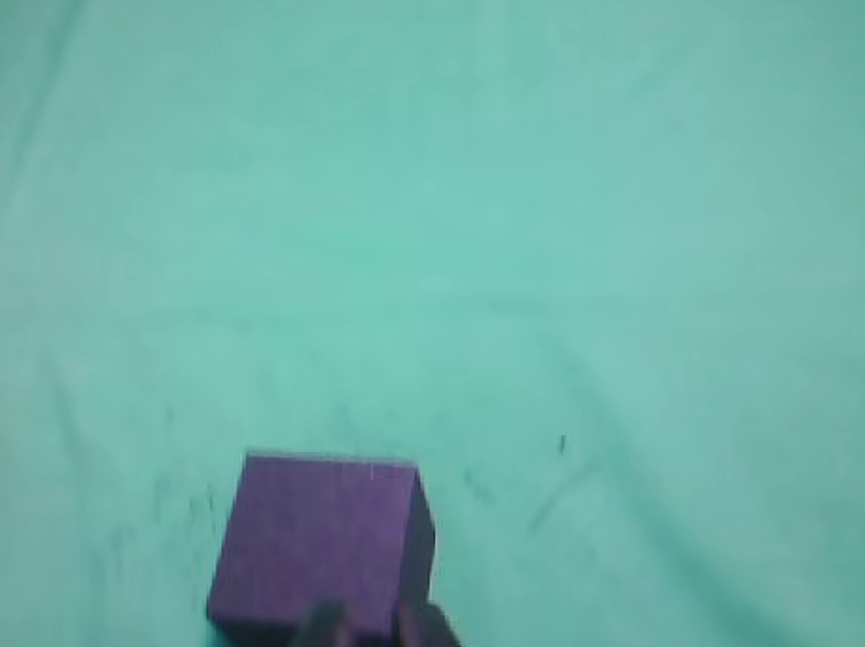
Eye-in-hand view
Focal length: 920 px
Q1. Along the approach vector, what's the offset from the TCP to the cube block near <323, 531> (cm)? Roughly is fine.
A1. Something like 14cm.

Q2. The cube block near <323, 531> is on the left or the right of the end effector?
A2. Looks like left.

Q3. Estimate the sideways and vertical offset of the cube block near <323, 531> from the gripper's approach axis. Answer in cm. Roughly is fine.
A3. The gripper should go 1cm left and 8cm down.

